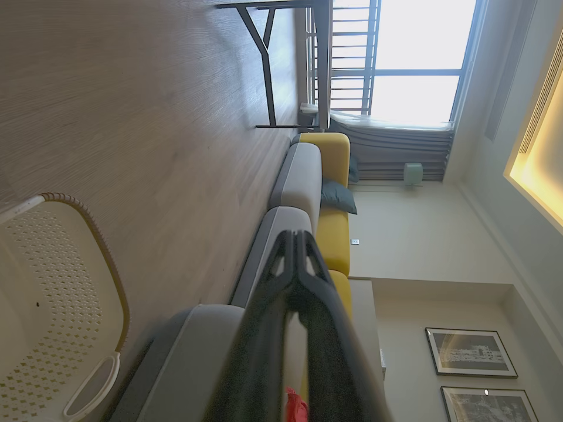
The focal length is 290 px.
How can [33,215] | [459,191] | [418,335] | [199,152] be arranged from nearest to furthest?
[33,215], [199,152], [418,335], [459,191]

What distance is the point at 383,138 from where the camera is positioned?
364.2 cm

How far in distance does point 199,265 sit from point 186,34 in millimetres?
815

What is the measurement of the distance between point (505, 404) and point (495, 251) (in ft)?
4.495

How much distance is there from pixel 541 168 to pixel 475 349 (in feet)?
5.746

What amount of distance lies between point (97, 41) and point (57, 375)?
2.100ft

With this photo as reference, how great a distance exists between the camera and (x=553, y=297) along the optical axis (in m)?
2.089

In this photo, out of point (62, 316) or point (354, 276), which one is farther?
point (354, 276)

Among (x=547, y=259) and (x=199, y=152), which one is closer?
(x=199, y=152)

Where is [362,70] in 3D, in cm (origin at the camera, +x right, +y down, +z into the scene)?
(100.1, -177.0, 344.9)

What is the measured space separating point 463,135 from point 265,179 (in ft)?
9.317

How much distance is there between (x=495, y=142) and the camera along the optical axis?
302.2cm

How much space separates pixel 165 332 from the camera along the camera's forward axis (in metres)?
0.778

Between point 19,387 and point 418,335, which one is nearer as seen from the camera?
point 19,387

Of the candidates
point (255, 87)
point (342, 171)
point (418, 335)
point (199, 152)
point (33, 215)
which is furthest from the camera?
point (342, 171)

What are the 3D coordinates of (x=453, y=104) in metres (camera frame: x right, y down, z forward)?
(2.200, -1.378, 3.450)

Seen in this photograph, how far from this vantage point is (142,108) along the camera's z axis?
2.525 ft

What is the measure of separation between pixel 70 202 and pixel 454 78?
4125 mm

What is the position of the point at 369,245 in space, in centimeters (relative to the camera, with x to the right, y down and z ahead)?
(90.5, 35.1, 291.1)

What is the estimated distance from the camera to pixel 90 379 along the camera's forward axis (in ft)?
1.493

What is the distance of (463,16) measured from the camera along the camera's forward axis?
2922mm

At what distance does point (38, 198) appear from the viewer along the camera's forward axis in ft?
1.170

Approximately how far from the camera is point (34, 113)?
501mm
